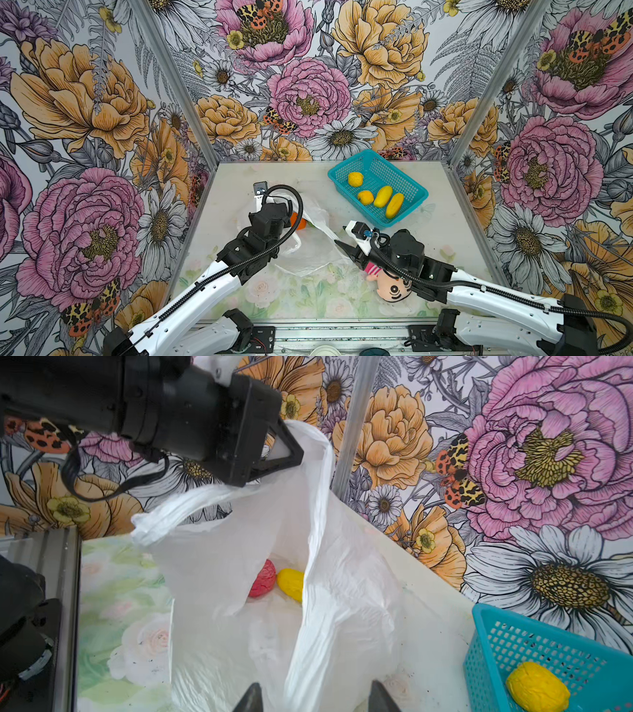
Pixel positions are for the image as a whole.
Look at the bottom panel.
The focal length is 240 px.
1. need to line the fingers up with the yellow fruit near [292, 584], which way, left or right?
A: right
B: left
B
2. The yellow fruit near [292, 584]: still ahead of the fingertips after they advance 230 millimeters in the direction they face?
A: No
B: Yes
B
